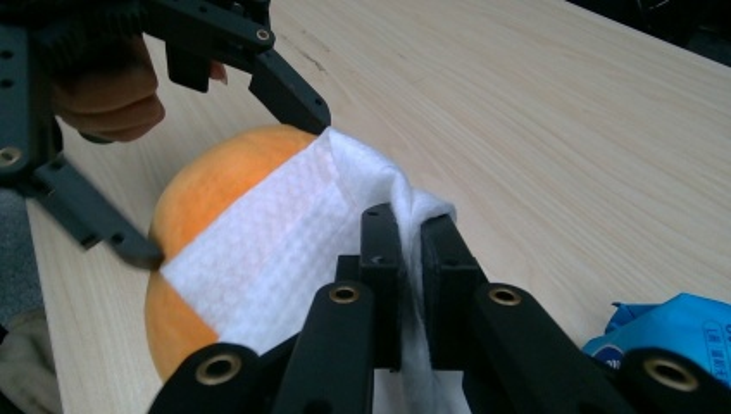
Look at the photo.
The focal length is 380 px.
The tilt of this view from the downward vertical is 39°.
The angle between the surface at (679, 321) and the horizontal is 31°.
